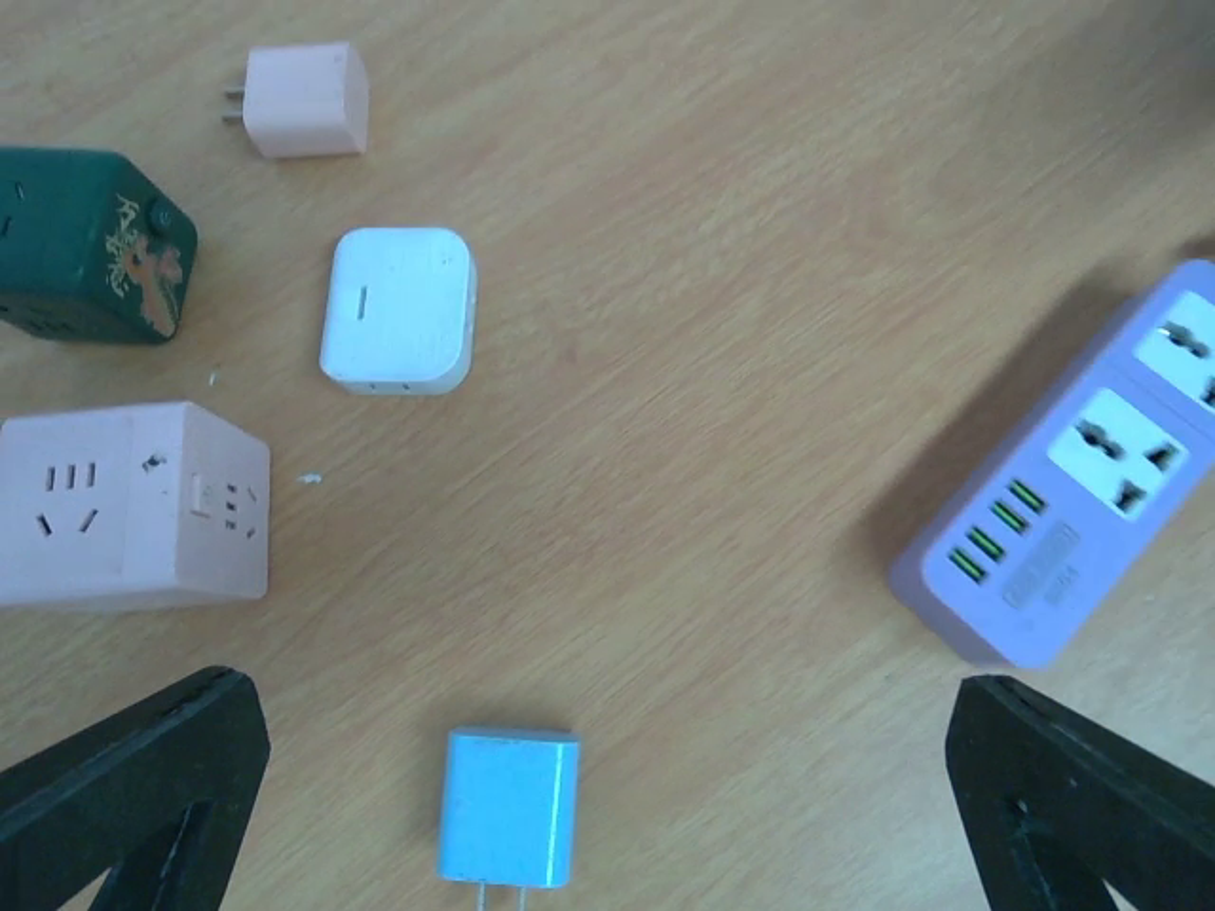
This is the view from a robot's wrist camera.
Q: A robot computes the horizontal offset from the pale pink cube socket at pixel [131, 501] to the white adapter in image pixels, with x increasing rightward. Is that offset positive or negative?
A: positive
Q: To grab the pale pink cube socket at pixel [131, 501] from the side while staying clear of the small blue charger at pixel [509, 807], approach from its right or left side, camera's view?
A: left
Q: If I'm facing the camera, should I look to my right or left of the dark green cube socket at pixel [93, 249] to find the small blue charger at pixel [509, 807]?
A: left
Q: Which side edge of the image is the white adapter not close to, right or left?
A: right
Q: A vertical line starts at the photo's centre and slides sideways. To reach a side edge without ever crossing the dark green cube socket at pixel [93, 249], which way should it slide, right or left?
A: right
